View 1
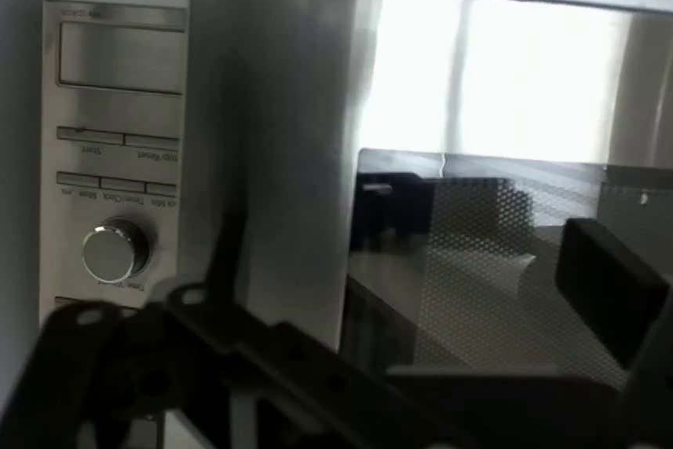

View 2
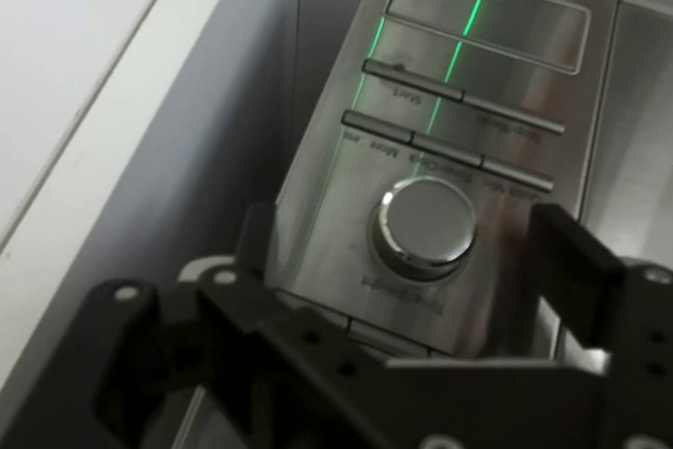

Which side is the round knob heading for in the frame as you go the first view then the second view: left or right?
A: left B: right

B

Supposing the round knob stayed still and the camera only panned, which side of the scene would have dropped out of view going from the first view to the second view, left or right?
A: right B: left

A

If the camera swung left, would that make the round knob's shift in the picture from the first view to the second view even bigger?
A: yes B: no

A

